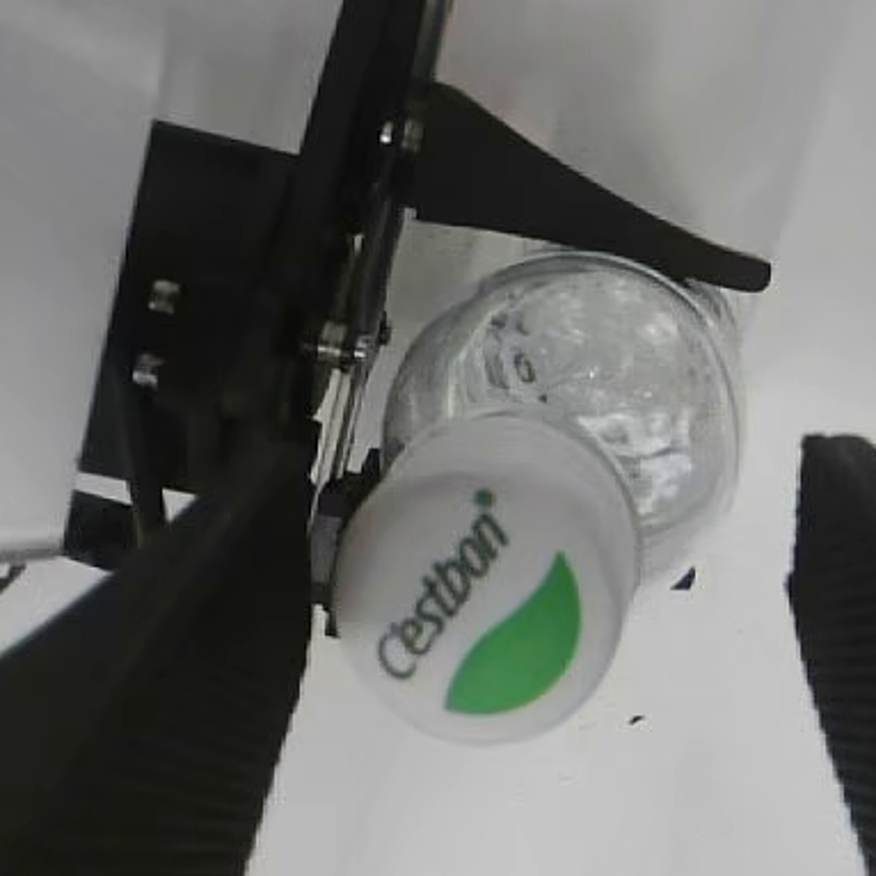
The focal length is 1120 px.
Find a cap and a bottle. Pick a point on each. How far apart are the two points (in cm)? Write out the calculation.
Cap: at (492, 556), depth ≈ 10.6 cm
Bottle: at (572, 513), depth ≈ 10.8 cm
Difference in the image plane ≈ 0.8 cm
Depth difference = 10.8 − 10.6 = 0.2 cm
Distance = √(difference in the image plane² + depth difference²) = √(0.8² + 0.2²) = 0.8 cm
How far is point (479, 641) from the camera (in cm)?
10.6
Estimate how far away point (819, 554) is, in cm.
10.9
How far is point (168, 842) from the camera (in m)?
0.081
